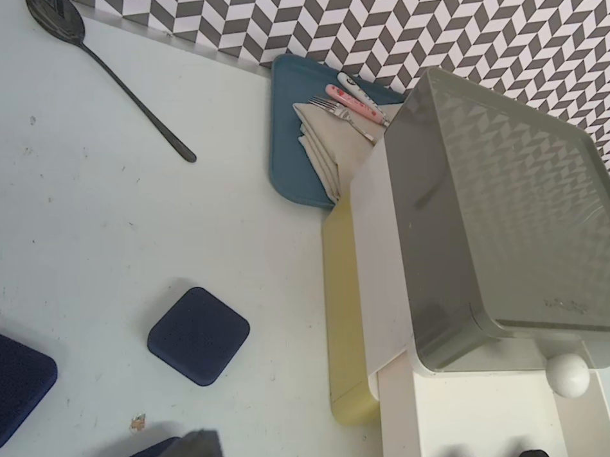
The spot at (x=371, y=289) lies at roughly 34.0 cm from the camera.
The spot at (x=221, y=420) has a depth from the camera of 36.1 cm.
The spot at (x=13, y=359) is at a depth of 32.5 cm.
